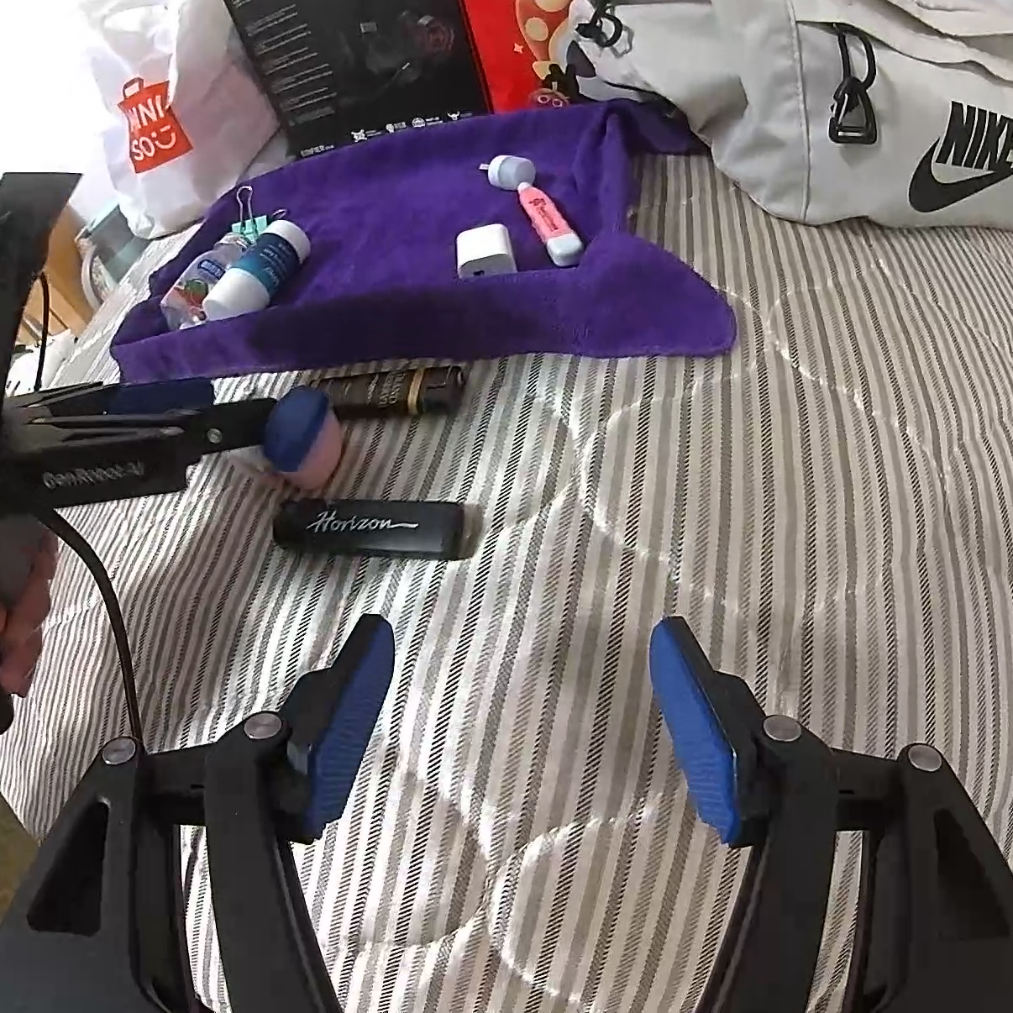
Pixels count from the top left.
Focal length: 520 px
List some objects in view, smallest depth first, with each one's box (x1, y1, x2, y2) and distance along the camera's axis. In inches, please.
dark brown tube: [316, 365, 465, 420]; 8.2 in
white charger: [456, 223, 517, 279]; 8.5 in
white blue bottle: [203, 220, 311, 321]; 10.1 in
clear plastic bottle: [160, 233, 252, 330]; 10.5 in
purple towel: [112, 102, 736, 382]; 12.0 in

